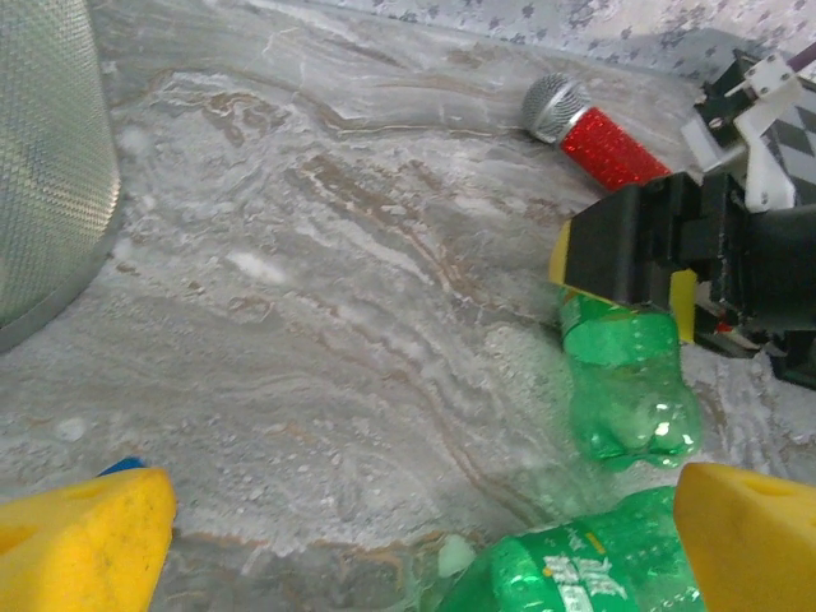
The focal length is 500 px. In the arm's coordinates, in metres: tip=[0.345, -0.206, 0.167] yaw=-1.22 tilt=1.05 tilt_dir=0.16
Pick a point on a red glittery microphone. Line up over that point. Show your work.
Red glittery microphone: at (593, 134)
Where the gripper would land: (313, 568)
Error right in the image: about 0.165 m
Error up in the image: about 0.282 m
Image right, in the arm's axes = (cos(yaw), sin(yaw)) = (cos(-1.22), sin(-1.22)) = (0.344, -0.939)
Image up, in the arm's axes = (-sin(yaw), cos(yaw)) = (0.939, 0.344)
Move = error right * image right + error up * image up = 0.165 * (0.344, -0.939) + 0.282 * (0.939, 0.344) = (0.322, -0.058) m
New position = tip + move = (0.345, -0.206) + (0.322, -0.058) = (0.667, -0.264) m
Distance to move = sqrt(0.322^2 + (-0.058)^2) = 0.327 m
Lined up to begin with (within 0.02 m)? 0.327 >= 0.02, so no
